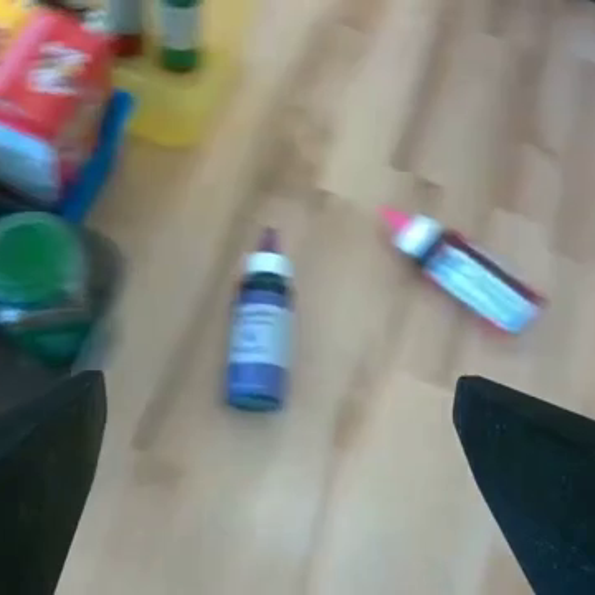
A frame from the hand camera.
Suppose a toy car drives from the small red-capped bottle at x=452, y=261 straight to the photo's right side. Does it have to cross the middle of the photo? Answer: no
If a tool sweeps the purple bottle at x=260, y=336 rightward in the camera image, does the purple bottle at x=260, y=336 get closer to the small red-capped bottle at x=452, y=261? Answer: yes
